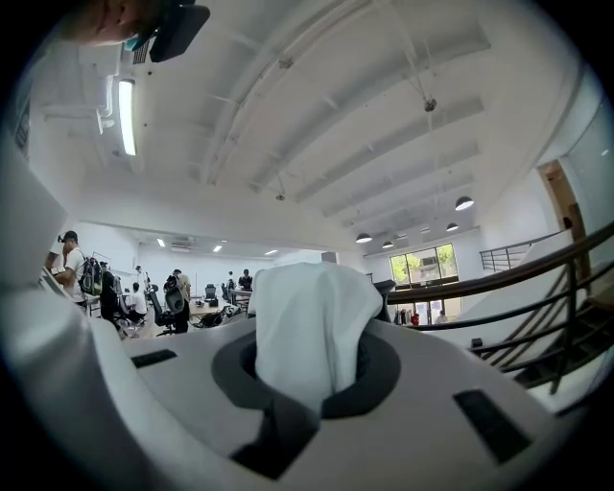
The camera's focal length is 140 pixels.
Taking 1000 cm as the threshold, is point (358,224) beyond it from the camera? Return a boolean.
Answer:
False
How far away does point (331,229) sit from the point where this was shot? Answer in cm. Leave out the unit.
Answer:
619
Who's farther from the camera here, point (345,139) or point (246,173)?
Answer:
point (246,173)
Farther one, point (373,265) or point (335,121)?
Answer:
point (373,265)
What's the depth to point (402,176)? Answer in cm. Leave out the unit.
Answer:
380
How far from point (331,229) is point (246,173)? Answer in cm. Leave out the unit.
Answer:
405
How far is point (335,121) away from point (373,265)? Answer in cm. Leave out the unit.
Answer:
706
